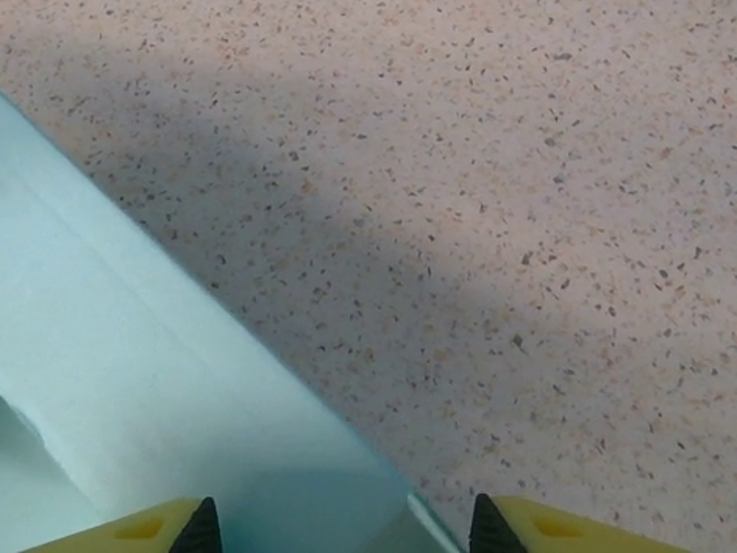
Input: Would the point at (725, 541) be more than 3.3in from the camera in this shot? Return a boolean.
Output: True
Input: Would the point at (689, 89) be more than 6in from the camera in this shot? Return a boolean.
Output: True
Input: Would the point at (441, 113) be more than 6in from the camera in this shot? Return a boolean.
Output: True
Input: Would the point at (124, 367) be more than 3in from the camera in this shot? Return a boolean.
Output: True
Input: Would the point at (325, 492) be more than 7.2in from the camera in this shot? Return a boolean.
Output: False
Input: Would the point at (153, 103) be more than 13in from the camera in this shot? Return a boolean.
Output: False
